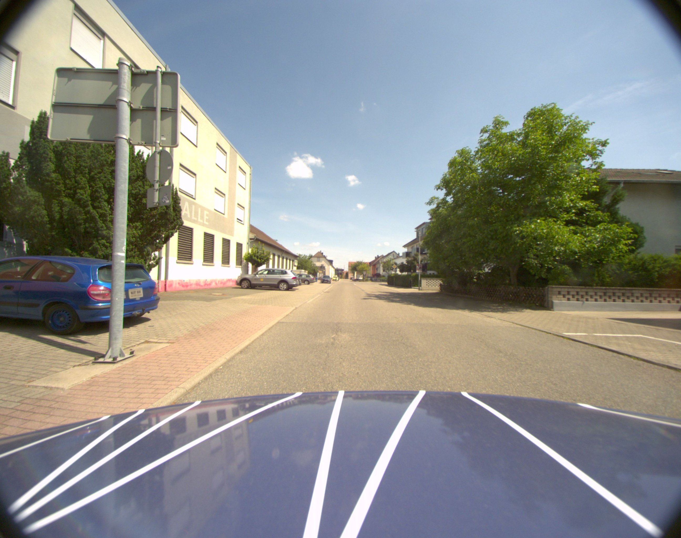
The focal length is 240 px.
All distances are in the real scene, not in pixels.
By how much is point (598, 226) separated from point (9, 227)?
827 inches

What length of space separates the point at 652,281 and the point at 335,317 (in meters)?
13.3

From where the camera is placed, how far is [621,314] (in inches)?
373

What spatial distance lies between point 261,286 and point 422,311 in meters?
12.0

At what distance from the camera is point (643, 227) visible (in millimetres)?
12919

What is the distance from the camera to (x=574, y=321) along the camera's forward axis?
26.5ft

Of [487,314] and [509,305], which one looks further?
[509,305]

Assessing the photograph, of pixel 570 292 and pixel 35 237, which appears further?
pixel 570 292

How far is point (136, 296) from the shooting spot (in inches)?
207

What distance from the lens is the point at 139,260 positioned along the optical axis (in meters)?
7.43

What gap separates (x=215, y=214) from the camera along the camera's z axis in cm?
1707

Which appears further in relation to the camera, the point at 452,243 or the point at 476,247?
the point at 452,243

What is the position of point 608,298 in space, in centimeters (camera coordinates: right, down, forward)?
(1089, 109, 977)

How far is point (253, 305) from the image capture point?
10.0 m

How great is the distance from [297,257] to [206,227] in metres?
31.3

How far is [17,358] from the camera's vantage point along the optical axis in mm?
3785

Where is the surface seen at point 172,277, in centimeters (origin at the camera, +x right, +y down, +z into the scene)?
(-914, 29, 1288)

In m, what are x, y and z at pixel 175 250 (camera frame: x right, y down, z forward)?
(-9.12, -1.17, 13.15)

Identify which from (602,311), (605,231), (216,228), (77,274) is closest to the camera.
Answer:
(77,274)

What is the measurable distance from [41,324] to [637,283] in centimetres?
1867

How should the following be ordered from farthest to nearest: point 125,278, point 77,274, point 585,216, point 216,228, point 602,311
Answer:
point 216,228 → point 585,216 → point 602,311 → point 125,278 → point 77,274

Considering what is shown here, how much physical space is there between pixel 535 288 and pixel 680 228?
873 cm

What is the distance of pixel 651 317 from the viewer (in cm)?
890
